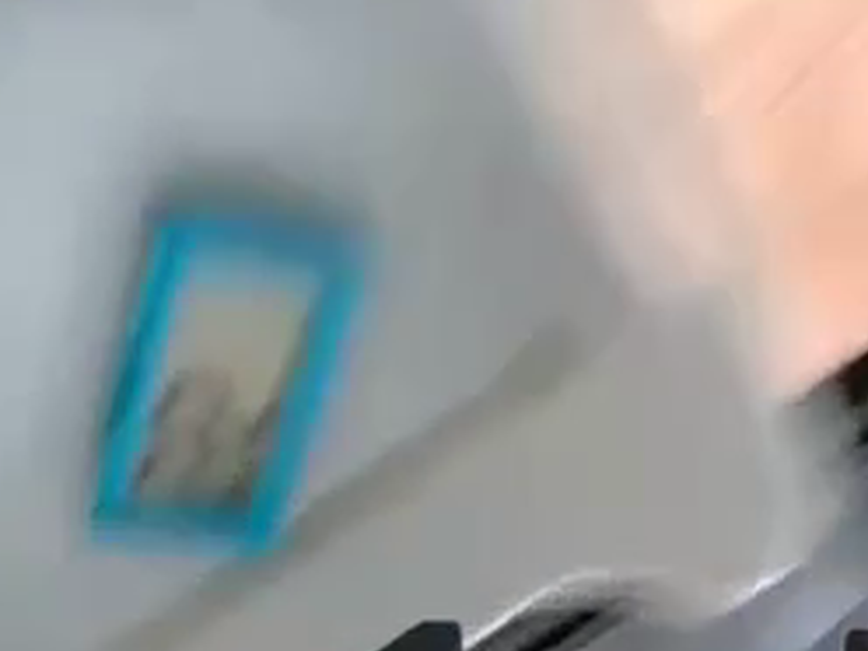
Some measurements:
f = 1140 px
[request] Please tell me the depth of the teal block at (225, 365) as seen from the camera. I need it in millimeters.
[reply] about 206 mm
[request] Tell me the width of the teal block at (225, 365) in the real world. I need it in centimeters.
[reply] about 3.9 cm
